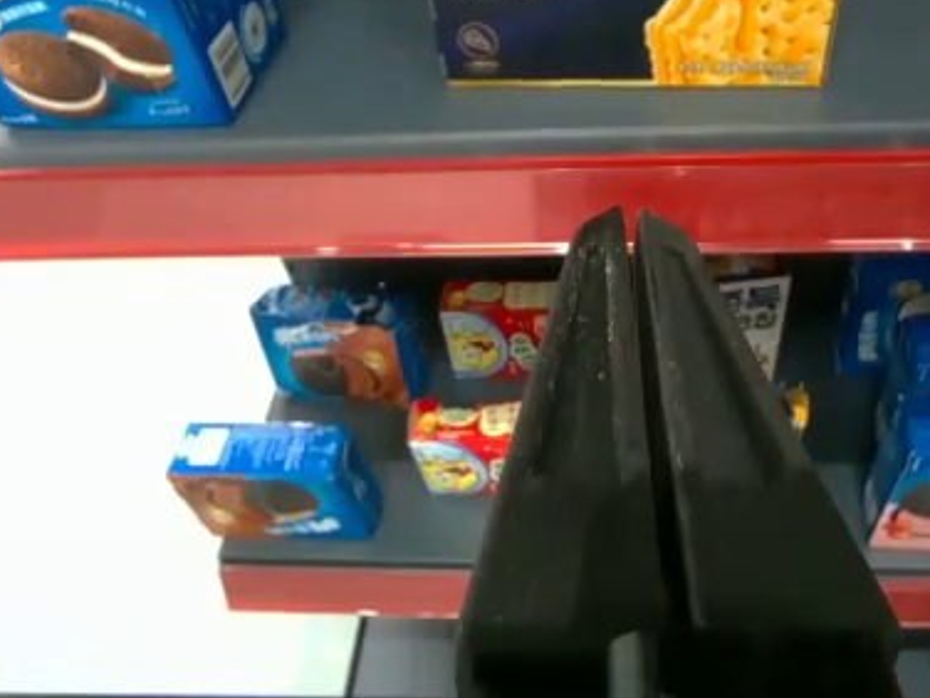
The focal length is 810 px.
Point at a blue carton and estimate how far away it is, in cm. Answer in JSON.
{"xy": [273, 481], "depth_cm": 56.6}
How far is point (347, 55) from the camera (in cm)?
27.0
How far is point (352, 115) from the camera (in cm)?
24.0
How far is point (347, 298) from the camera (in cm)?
65.2
